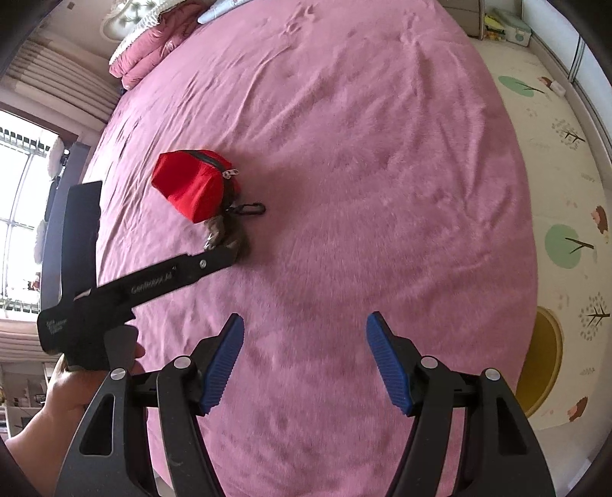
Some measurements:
### Calculate the distance from the pouch seen at 191,187 to pixel 236,234.
A. 8.9 cm
B. 4.5 cm
A

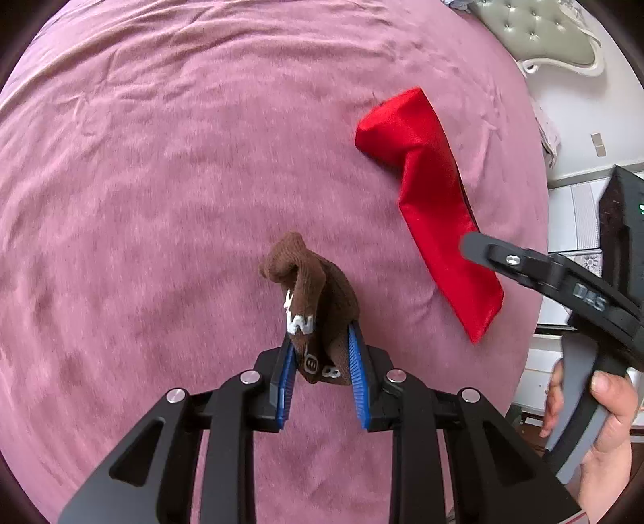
### Calculate the distance from the pink bed cover seen at 161,181 to pixel 128,179.
A. 4.7 cm
B. 2.2 cm
B

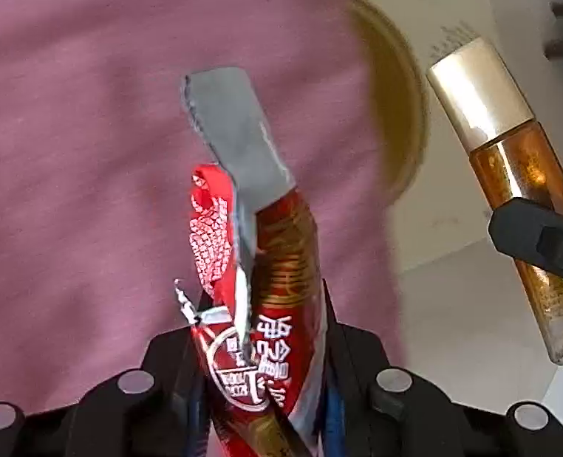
### Calculate the distance from the torn red snack wrapper seen at 260,317 to the amber bottle seen at 520,193.
A. 22.8 cm
B. 4.9 cm
C. 10.6 cm
C

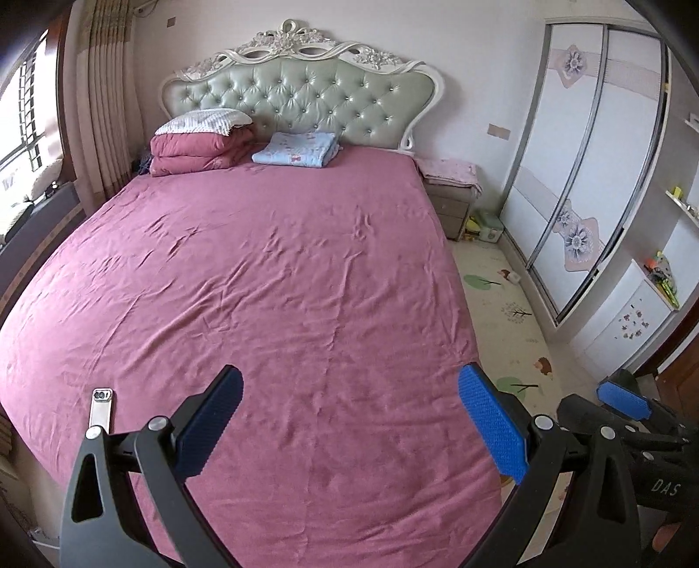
### Calculate the distance from pixel 305,355 to the pillow seen at 201,147.
A. 243.0 cm
B. 139.6 cm
C. 46.1 cm
D. 80.2 cm
B

